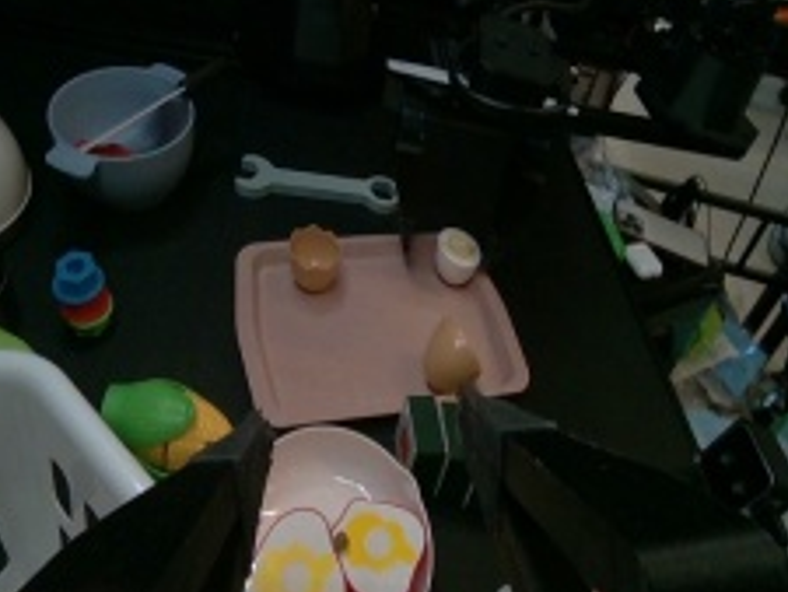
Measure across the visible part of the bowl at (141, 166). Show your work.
True size ≈ 12.0 cm
Edges: (120, 68), (120, 208)
Size in pixels = 208 − 68 = 140 px
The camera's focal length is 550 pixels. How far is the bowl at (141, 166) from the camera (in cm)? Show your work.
Depth = focal length × true size / size in pixels = 550 × 12.0 / 140 = 47.1 cm
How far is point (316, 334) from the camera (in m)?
0.438
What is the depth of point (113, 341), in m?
0.410
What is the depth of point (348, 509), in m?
0.327
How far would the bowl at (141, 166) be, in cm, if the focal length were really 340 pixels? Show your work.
Depth = focal length × true size / size in pixels = 340 × 12.0 / 140 = 29.1 cm
